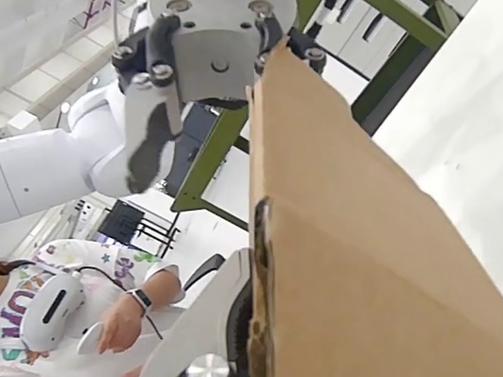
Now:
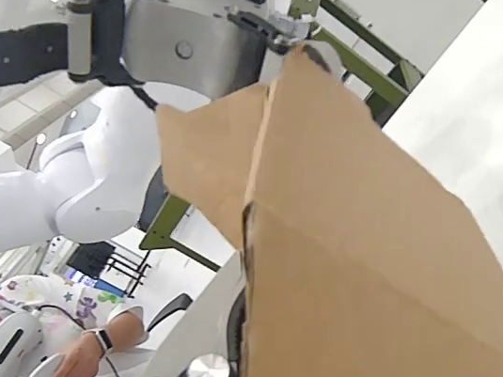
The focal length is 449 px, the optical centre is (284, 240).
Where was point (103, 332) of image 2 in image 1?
[141, 292]
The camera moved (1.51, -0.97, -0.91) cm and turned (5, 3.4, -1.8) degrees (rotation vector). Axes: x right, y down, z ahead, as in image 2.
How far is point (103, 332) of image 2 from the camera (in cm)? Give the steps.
Same point in image 1: (141, 292)
Lens distortion: small
With the camera's turn undone = (141, 292) rotated by (-5, -3.4, 1.8) degrees = (107, 329)
Parallax in x = 107 − 103 = 4 px, too small to triangulate
Estimated depth ≈ 91.0 cm
